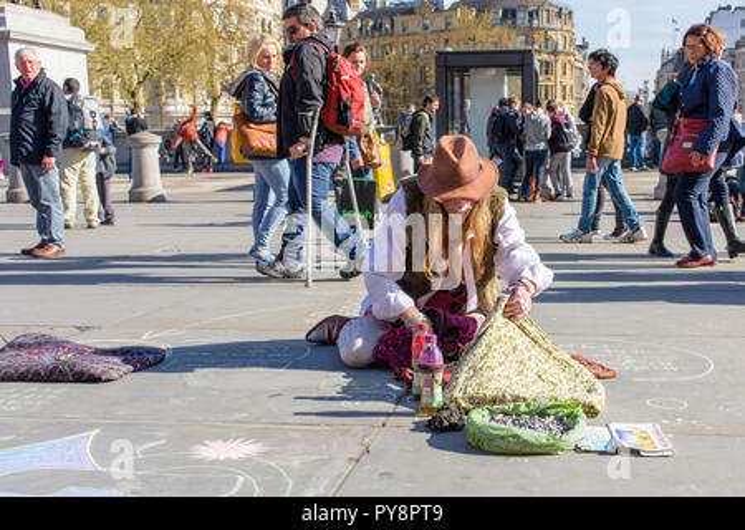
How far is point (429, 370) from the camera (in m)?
3.711
